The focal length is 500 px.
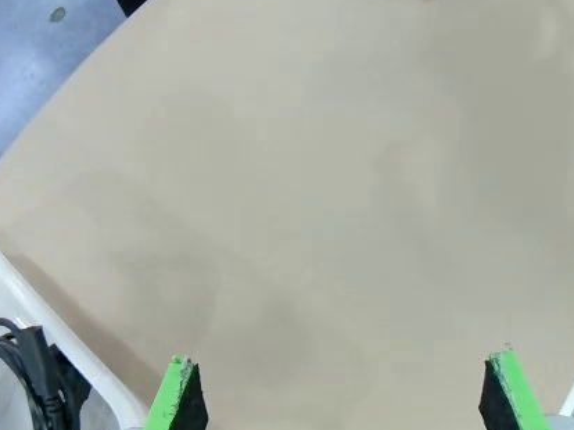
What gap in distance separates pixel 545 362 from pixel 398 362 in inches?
5.06

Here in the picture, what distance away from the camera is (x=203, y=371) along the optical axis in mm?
397

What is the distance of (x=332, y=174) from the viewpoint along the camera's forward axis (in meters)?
0.45

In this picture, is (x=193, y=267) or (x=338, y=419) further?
(x=193, y=267)

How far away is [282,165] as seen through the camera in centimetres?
46.0

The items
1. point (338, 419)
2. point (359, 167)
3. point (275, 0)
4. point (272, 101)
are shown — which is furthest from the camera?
point (275, 0)

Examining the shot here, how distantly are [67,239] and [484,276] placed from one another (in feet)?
1.26

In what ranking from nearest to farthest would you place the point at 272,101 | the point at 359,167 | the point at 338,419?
the point at 338,419 < the point at 359,167 < the point at 272,101

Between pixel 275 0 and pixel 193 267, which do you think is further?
pixel 275 0

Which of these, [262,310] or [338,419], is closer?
[338,419]

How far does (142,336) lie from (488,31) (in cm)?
47.3

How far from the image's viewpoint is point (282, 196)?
1.472 ft

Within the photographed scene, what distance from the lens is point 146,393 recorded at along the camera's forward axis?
39.4 centimetres

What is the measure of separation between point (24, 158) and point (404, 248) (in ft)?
1.32

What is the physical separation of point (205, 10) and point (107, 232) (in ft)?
0.90

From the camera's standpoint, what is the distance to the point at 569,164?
17.21 inches

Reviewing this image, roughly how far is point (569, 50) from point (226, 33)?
38.7cm

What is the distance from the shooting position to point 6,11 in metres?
1.85

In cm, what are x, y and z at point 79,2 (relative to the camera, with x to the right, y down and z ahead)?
(-85.5, -85.8, 180.3)

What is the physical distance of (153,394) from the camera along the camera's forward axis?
392mm

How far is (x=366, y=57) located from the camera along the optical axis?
1.637 feet

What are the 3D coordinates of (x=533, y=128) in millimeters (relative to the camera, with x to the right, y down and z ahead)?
(243, -89, 455)

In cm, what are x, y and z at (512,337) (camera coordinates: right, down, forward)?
(18.8, 10.3, 38.3)
